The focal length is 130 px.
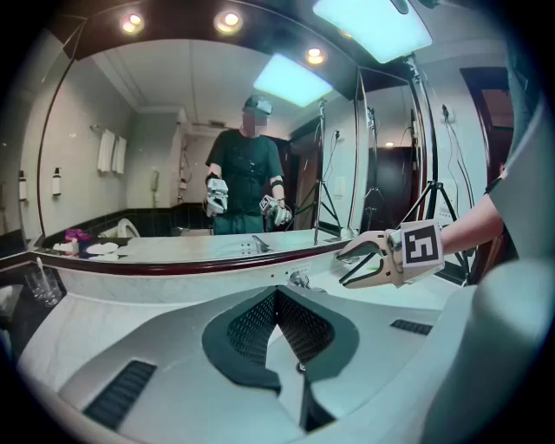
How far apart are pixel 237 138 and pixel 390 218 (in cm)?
113.9

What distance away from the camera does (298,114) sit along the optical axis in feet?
4.857

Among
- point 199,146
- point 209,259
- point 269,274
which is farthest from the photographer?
point 199,146

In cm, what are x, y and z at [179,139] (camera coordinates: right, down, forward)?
(-125.0, -105.6, 130.8)

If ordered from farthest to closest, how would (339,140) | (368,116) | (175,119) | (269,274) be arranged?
(175,119)
(339,140)
(368,116)
(269,274)

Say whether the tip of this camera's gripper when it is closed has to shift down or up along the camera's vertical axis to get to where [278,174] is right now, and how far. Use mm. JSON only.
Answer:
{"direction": "up", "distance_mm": 386}

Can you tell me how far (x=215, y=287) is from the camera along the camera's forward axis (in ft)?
1.045

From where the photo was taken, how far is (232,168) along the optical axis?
81.4 centimetres

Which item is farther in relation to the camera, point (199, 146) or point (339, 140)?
point (199, 146)

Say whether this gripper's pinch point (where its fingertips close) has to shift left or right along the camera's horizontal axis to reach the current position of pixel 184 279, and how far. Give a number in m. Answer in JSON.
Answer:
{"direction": "left", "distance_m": 0.240}

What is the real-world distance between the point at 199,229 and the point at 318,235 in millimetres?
1962

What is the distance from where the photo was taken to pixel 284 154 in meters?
1.958

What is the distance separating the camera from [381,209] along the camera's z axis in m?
0.721

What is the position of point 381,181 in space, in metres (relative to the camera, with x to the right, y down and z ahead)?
(0.702, -0.257, 0.710)

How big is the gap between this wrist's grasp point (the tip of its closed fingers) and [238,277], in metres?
0.282

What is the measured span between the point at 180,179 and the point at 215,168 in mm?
1435

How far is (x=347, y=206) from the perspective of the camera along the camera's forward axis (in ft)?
3.034

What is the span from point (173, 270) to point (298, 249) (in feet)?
1.222

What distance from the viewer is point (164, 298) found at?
0.257 meters

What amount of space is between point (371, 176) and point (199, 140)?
227.9 centimetres

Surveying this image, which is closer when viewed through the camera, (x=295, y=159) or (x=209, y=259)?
(x=209, y=259)

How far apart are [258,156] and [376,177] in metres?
0.824

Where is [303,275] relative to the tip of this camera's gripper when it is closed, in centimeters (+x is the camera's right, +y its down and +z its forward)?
(6.6, 9.0, 21.0)

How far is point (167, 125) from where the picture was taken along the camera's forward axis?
108.7cm

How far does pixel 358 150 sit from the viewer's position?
2.664ft

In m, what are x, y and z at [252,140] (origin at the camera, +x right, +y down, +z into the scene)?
(-0.155, -0.547, 0.813)
